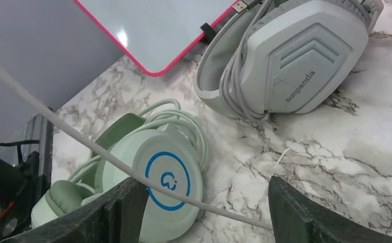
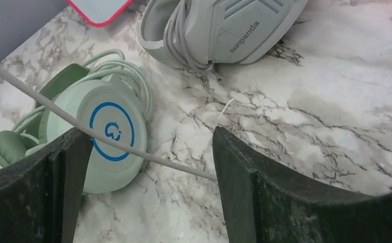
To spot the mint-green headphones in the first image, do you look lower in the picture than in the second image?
yes

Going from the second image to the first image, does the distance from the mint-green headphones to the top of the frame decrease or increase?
increase

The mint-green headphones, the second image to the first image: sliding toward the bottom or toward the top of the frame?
toward the bottom

